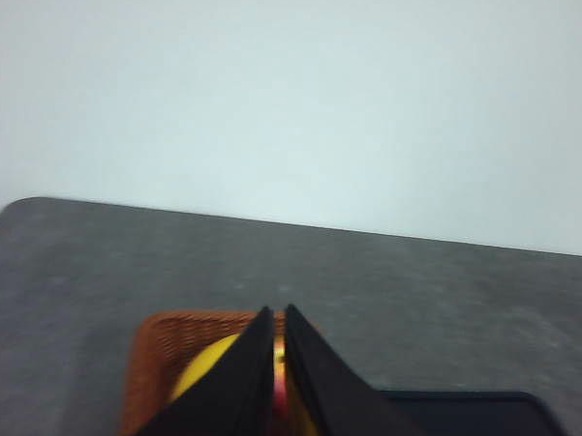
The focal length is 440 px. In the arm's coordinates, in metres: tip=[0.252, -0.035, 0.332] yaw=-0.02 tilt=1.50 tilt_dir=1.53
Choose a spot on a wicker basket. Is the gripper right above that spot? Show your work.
Wicker basket: at (169, 337)
Spot straight below the gripper: below the image
Error right in the image ≈ -0.073 m
Error up in the image ≈ 0.264 m
Image right, in the arm's axes = (cos(yaw), sin(yaw)) = (cos(-0.02), sin(-0.02)) = (1.000, -0.020)
Image up, in the arm's axes = (-sin(yaw), cos(yaw)) = (0.020, 1.000)
Move = error right × image right + error up × image up = -0.073 × (1.000, -0.020) + 0.264 × (0.020, 1.000) = (-0.068, 0.265) m
Goal = tip + move = (0.252, -0.035) + (-0.068, 0.265) = (0.184, 0.230) m
Length of the move = √((-0.068)² + 0.265²) = 0.274 m
Lined up (within 0.02 m)? 0.274 ≥ 0.02, so no
